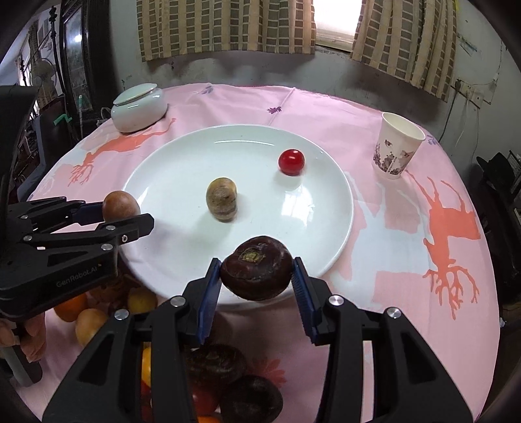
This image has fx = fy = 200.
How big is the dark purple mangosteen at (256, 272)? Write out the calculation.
Actual size: about 3.9 cm
Edges: (234, 293), (285, 246)
Apparent size = sqrt((285 - 234)^2 + (293 - 246)^2) = 69 px
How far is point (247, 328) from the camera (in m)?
0.141
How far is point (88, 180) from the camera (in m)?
0.256
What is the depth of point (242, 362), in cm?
10.6
